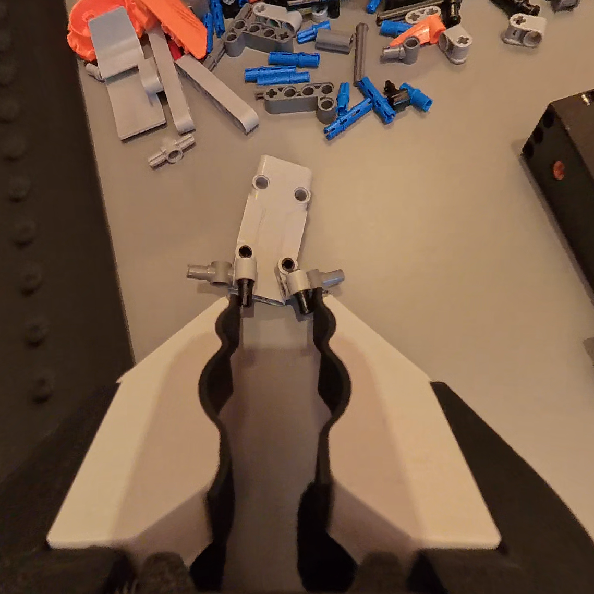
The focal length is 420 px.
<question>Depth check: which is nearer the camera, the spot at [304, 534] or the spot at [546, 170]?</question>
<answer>The spot at [304, 534] is closest.</answer>
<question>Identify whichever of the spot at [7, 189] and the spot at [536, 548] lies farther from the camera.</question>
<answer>The spot at [7, 189], I'd say.</answer>
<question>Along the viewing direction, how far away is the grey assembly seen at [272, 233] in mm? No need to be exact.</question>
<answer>The grey assembly seen at [272, 233] sits about 170 millimeters away.</answer>
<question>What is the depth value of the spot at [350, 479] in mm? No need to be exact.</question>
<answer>Somewhere near 70 millimeters.</answer>
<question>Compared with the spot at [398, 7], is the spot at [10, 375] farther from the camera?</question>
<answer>no</answer>
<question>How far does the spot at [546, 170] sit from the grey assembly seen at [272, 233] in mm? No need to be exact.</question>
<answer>I'd say 104 millimeters.</answer>
